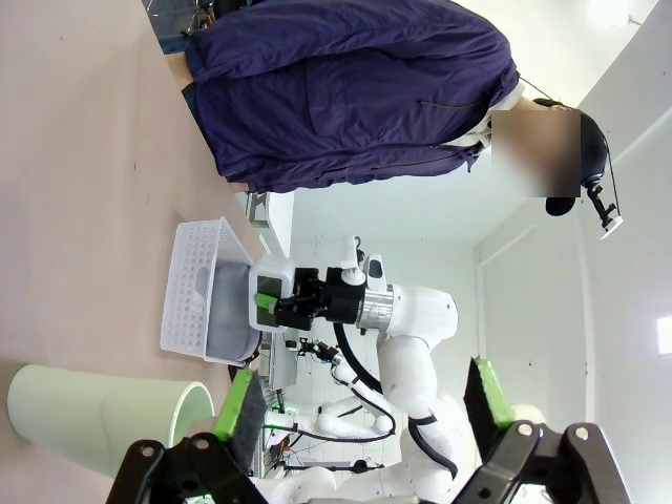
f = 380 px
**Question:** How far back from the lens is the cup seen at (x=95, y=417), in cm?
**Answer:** 19.5 centimeters

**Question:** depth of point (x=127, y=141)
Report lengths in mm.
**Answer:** 390 millimeters

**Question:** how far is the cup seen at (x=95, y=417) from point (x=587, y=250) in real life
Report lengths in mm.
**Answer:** 2765 millimeters

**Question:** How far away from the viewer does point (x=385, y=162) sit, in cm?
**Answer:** 82.3 centimeters

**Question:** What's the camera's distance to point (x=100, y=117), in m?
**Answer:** 0.325 meters

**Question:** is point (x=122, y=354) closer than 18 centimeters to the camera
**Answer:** nope

